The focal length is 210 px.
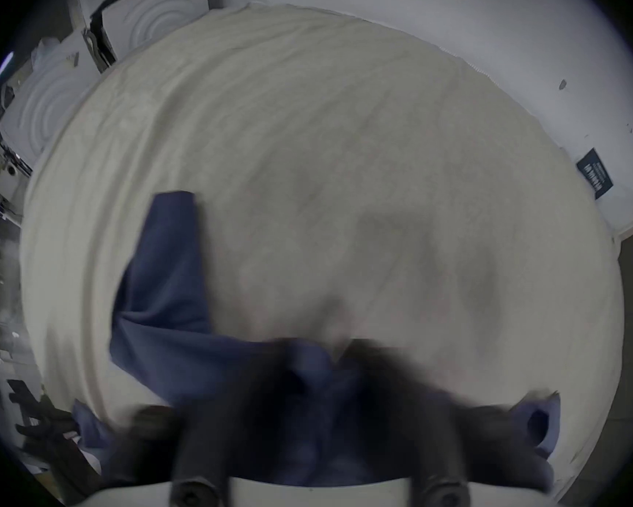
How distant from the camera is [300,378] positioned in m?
0.076

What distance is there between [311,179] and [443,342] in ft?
0.391

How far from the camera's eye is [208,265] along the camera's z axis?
0.103 meters

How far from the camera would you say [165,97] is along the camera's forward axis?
0.491ft

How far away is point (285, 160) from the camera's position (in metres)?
0.121

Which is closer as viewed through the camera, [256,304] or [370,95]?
[256,304]

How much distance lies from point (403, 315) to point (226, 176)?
0.130 meters

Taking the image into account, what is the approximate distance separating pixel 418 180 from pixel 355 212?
0.052 metres

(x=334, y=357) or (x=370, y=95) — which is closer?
(x=334, y=357)

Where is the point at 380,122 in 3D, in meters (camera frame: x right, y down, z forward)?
(0.048, -0.101, 0.135)

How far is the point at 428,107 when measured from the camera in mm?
148

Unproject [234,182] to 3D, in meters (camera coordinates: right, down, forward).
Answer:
(-0.050, -0.044, 0.117)

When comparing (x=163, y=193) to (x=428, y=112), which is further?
(x=428, y=112)

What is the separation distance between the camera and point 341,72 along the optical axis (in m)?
0.159

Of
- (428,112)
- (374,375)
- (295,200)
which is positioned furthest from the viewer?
(428,112)

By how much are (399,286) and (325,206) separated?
0.058m

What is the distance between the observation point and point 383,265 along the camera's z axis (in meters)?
0.104

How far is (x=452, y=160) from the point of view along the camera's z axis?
5.02 inches

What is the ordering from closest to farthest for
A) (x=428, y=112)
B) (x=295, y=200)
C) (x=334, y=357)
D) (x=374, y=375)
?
(x=374, y=375)
(x=334, y=357)
(x=295, y=200)
(x=428, y=112)

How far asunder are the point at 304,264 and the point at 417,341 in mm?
72

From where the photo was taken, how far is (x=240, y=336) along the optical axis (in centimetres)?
9.5

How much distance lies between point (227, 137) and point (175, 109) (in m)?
0.096

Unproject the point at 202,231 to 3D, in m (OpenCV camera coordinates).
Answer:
(-0.065, -0.013, 0.108)
